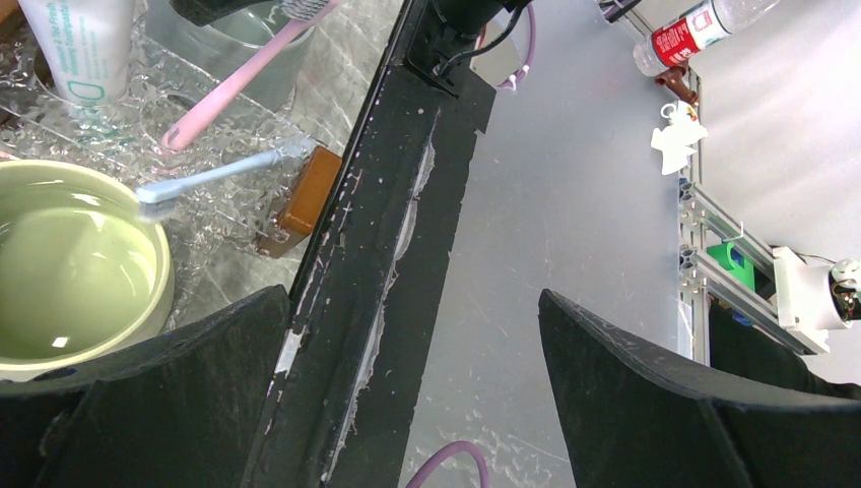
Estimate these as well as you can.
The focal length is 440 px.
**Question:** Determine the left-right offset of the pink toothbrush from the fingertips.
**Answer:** 124 millimeters left

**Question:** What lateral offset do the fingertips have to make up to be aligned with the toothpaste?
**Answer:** 148 millimeters left

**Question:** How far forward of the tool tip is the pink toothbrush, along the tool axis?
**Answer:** around 130 millimeters

